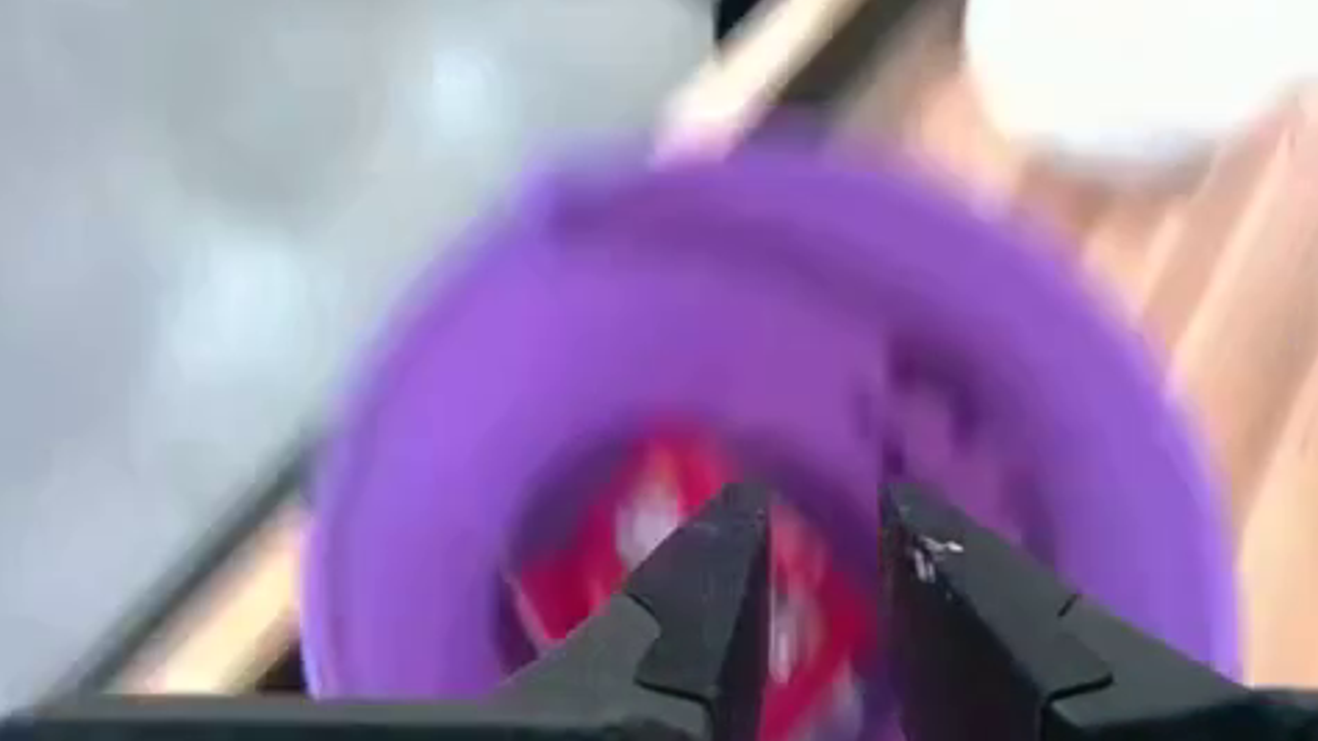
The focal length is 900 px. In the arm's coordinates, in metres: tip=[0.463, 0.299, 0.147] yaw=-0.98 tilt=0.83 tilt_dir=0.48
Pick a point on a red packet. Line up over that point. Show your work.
Red packet: pixel (819, 611)
Where the gripper would land: (726, 692)
Gap right in the picture ≈ 0.023 m
Gap up in the picture ≈ 0.018 m
Picture right, in the arm's axes = (cos(yaw), sin(yaw)) = (cos(-0.98), sin(-0.98)) = (0.557, -0.830)
Picture up, in the arm's axes = (-sin(yaw), cos(yaw)) = (0.830, 0.557)
Move = gap right · picture right + gap up · picture up = 0.023 · (0.557, -0.830) + 0.018 · (0.830, 0.557) = (0.028, -0.009) m
Target = tip + move = (0.463, 0.299) + (0.028, -0.009) = (0.491, 0.290) m
Distance to move = √(0.028² + (-0.009)²) = 0.029 m
Lined up to begin with (within 0.02 m)? 0.029 ≥ 0.02, so no
